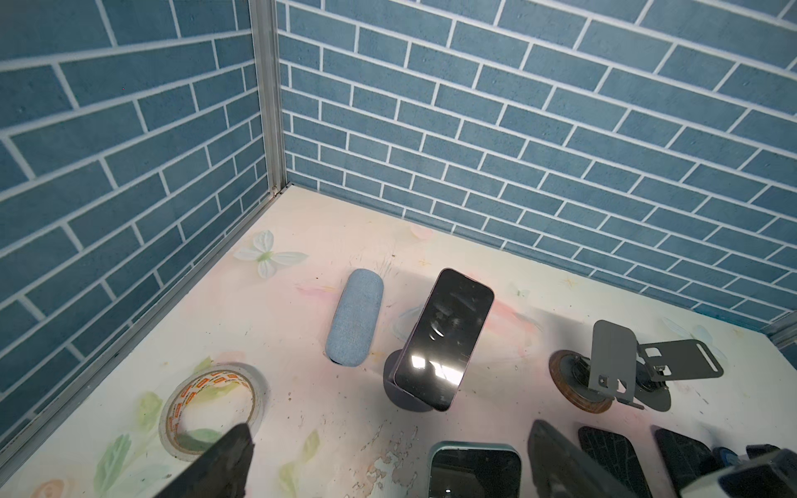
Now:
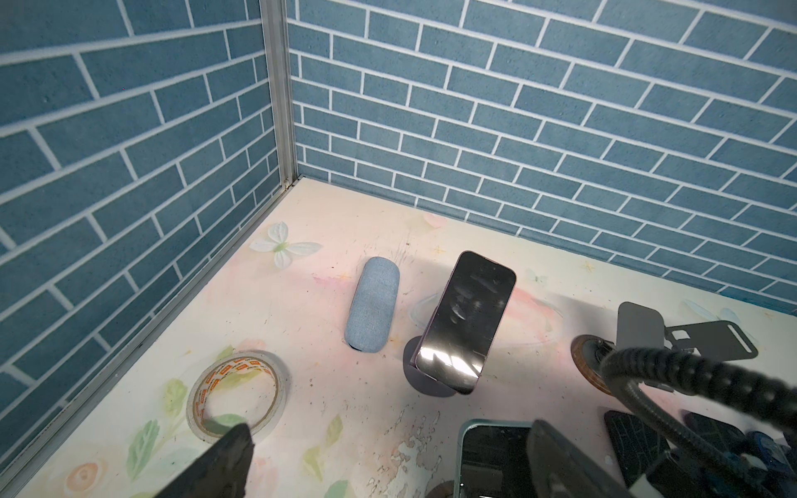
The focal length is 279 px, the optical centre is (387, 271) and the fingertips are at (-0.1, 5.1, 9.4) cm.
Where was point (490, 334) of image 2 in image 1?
[468, 351]
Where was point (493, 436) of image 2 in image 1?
[461, 458]
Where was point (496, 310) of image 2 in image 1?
[474, 327]
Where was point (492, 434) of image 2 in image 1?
[462, 455]
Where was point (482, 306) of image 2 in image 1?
[460, 323]
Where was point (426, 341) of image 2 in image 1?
[406, 356]
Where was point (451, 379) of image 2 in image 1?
[429, 395]
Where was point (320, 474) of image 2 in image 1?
[294, 490]
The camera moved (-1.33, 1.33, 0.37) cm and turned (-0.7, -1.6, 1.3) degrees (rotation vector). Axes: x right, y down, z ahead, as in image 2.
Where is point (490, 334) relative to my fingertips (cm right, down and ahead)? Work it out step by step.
Match in image 1: (468, 351)
Lens distortion: small, but non-square pixels can throw off triangulation
Depth by eye ≈ 31.6 cm
Right of the camera ≈ 11.7 cm
Down from the camera ≈ 6.6 cm
Offset = (right, down, depth) − fingertips = (11.7, 6.6, 31.6) − (-0.1, 5.1, 9.4) = (11.8, 1.5, 22.2) cm
Is that point where the fingertips would close? no
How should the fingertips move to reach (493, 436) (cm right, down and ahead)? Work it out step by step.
Match in image 1: (461, 458)
Lens distortion: small
Corrected for the turn = (461, 458) rotated by (0.7, 1.6, -1.3) degrees = (473, 453)
Parallax in x = 473 − 493 = -20 px
Pixels from centre = 473 − 387 = 86 px
Depth = (focal length × move right − pixels from centre × move ahead) ÷ parallax = (279 × (-1.33) − 86 × 0.37) ÷ (-20) = (-371.07 − 31.82) ÷ (-20) = -402.89 ÷ (-20) = 20.1 cm
Right of the camera ≈ 7.7 cm
Down from the camera ≈ 11.0 cm
Offset = (right, down, depth) − fingertips = (7.7, 11.0, 20.1) − (-0.1, 5.1, 9.4) = (7.8, 5.9, 10.7) cm
Is that point where the fingertips would close? no
